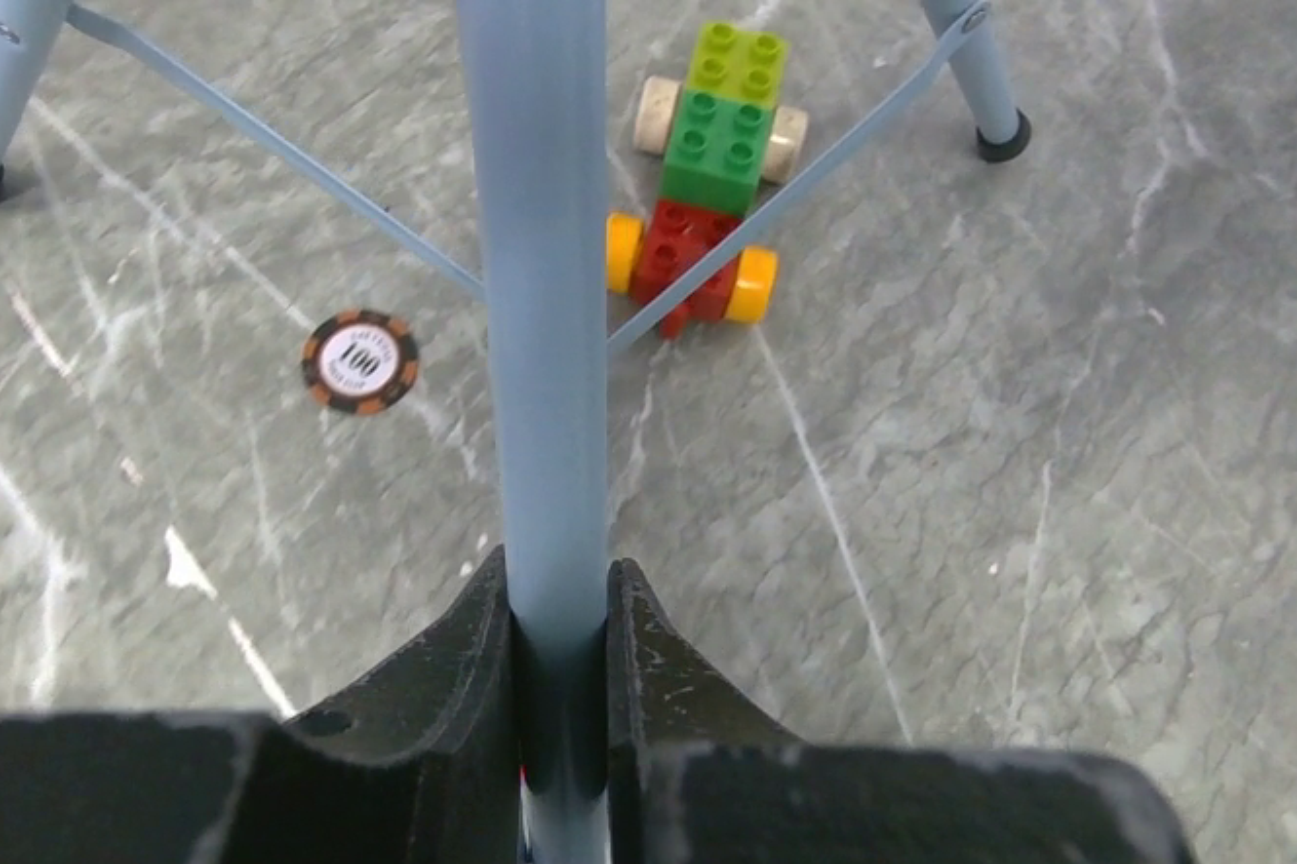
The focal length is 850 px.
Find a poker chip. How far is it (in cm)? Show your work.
Pixel: (359, 361)
Edge pixels: (301, 361), (418, 361)
Size in the image = 418 - 301 = 117 px
Physical size ≈ 4.1 cm
Depth = focal length * physical size / size in the image = 850 * 4.1 / 117 = 29.8 cm
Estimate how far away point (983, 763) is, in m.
0.033
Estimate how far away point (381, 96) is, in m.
0.333
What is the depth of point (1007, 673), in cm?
27.8
